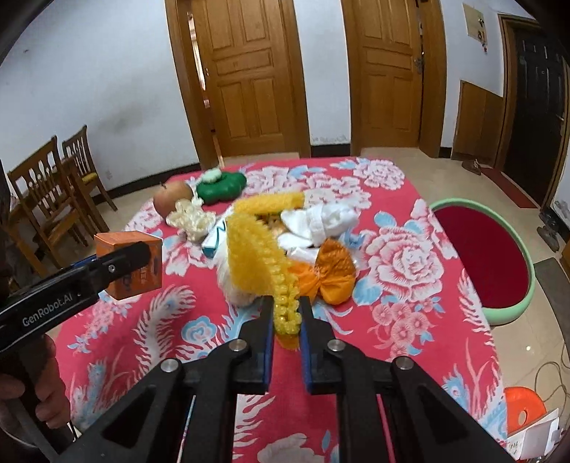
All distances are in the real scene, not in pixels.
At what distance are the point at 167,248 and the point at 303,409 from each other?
0.275 m

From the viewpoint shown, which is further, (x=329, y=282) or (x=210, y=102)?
(x=210, y=102)

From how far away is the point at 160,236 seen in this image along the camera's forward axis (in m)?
0.327

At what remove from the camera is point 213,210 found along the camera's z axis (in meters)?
0.363

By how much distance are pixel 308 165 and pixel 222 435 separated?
0.467 m

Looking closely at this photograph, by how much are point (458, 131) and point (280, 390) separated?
2552 millimetres

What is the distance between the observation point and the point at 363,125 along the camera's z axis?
1.894 metres

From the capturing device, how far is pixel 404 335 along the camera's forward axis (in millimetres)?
164

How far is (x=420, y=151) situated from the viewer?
1.955m

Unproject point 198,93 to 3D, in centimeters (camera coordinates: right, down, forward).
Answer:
(-73.7, -120.4, 157.0)

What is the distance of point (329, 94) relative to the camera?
5.006 ft

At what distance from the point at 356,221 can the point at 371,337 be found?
113 millimetres

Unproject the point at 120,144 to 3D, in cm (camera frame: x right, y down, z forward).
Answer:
(-158.6, -87.4, 162.7)

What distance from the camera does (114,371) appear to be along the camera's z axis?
15.0cm

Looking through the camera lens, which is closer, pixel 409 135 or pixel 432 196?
pixel 432 196

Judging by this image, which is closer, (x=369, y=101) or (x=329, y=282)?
(x=329, y=282)

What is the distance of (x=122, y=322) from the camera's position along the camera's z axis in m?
0.200

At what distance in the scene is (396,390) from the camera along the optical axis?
52mm

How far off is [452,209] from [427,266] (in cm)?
20.1

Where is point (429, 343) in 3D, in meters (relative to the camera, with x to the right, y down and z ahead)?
(0.131, 0.098, 0.152)

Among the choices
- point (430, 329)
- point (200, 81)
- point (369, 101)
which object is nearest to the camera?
point (430, 329)

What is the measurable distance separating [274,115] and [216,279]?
1943 millimetres

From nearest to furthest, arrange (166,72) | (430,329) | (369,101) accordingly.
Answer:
(430,329) → (166,72) → (369,101)
